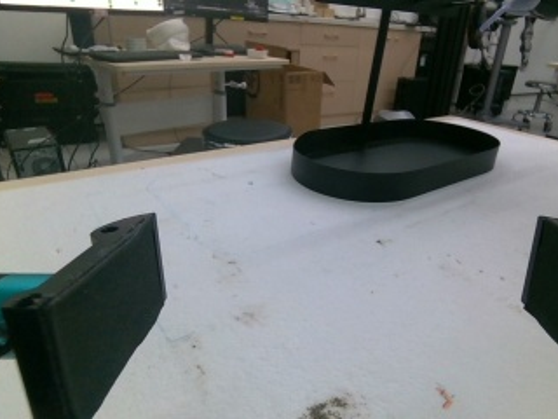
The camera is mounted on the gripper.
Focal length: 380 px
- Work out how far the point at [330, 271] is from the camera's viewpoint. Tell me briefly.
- Somewhere near 0.26 meters.
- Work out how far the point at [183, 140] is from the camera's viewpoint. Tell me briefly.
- Somewhere near 2.53 meters.
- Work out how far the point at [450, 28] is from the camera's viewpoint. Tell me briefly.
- Somewhere near 2.45 meters.
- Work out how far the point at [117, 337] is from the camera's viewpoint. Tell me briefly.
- Somewhere near 0.07 meters.
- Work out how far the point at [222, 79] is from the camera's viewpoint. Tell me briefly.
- Somewhere near 2.00 meters.
